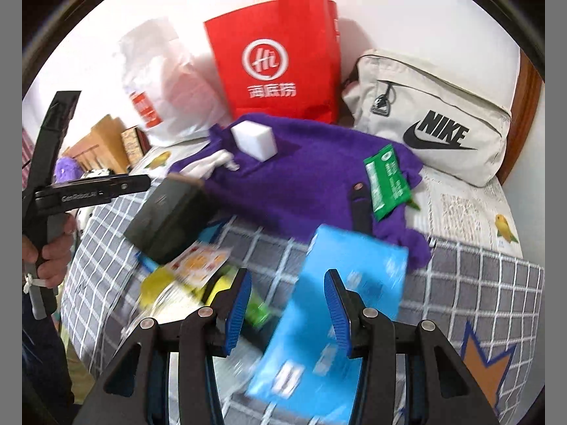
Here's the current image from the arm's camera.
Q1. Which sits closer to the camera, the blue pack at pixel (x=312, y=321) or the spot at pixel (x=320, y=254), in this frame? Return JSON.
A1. {"estimate": "blue pack at pixel (x=312, y=321)"}

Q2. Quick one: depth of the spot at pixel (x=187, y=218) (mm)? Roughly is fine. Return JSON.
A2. {"estimate_mm": 228}

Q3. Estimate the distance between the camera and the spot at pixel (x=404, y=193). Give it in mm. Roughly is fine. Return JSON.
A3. {"estimate_mm": 205}

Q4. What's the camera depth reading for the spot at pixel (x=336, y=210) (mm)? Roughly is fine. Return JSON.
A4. {"estimate_mm": 249}

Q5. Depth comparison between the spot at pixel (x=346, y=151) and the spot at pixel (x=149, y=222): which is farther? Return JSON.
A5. {"estimate": "spot at pixel (x=346, y=151)"}

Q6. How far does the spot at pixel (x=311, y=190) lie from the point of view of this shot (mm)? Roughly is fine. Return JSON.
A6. {"estimate_mm": 276}

